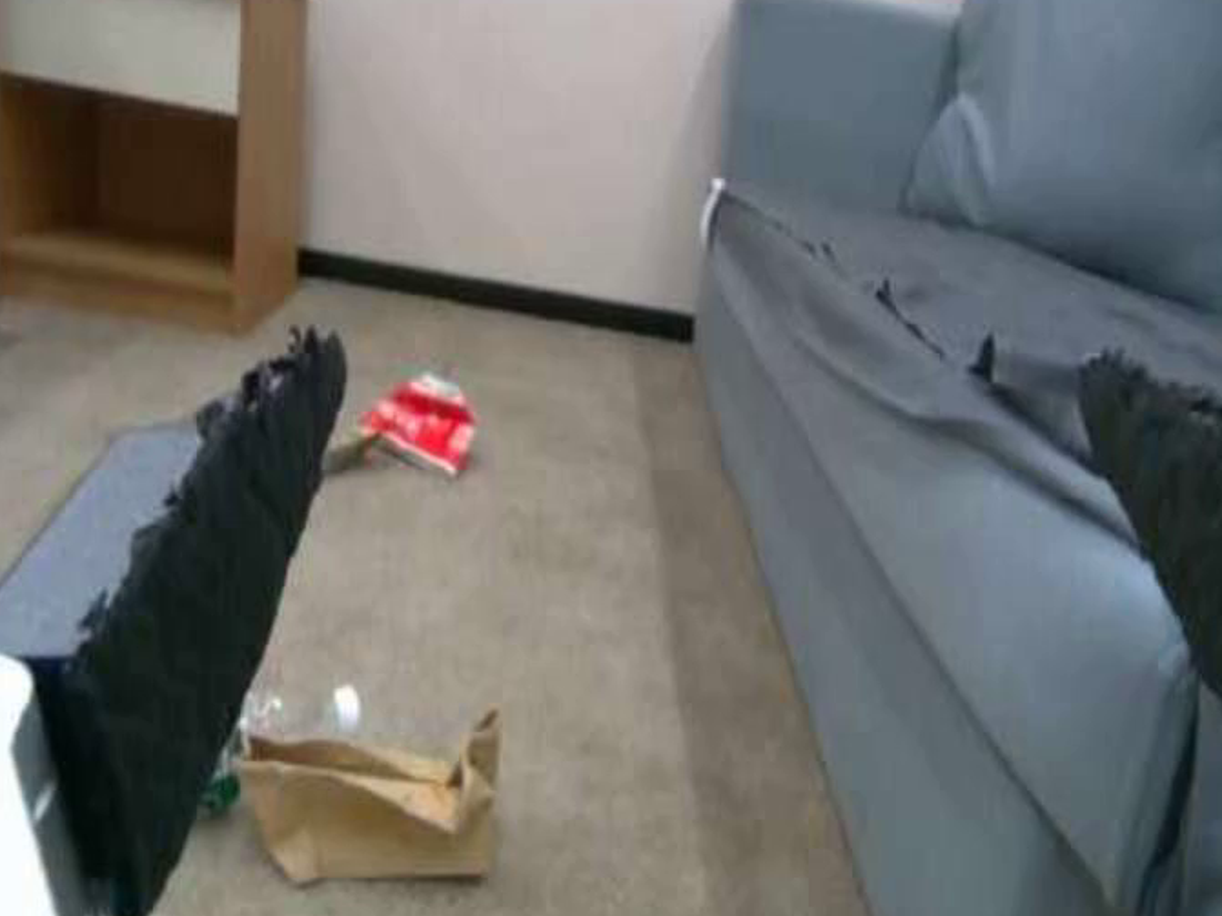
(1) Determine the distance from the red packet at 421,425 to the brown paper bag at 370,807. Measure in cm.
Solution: around 63.5 centimetres
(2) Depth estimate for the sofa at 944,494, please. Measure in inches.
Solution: around 21.2 inches
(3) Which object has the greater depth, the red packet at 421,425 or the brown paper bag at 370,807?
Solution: the red packet
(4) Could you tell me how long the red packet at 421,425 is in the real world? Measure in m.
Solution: around 0.147 metres
